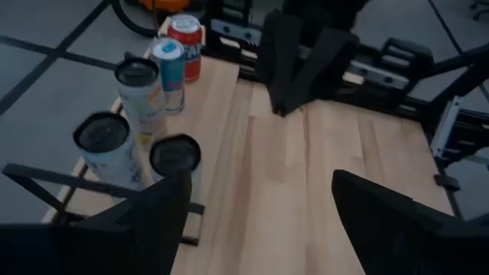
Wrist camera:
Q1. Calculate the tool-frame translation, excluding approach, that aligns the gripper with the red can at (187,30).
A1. left: 11.5 cm, up: 8.8 cm

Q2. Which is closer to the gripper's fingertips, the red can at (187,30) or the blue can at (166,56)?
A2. the blue can

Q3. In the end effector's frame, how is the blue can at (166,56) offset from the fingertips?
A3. left: 13.2 cm, up: 4.6 cm, forward: 29.6 cm

